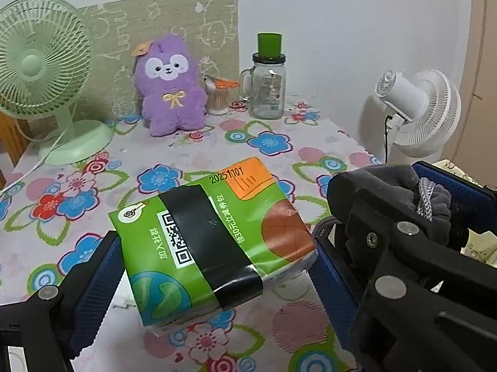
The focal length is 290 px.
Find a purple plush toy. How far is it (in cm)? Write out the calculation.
Position in the image: (175, 101)
Edges: (141, 92), (197, 78)
Size in the image = √((197 - 141)² + (92 - 78)²) = 58 px
Real size ≈ 12.0 cm
Depth = focal length × real size / size in the image = 290 × 12.0 / 58 = 60.0 cm
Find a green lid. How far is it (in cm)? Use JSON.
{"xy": [268, 42], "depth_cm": 54.7}
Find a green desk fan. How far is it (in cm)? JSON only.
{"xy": [35, 50], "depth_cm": 35.5}
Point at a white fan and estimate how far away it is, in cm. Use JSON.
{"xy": [425, 101], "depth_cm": 66.1}
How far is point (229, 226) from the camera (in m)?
0.109
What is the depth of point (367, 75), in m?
0.799
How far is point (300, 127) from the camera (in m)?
0.588
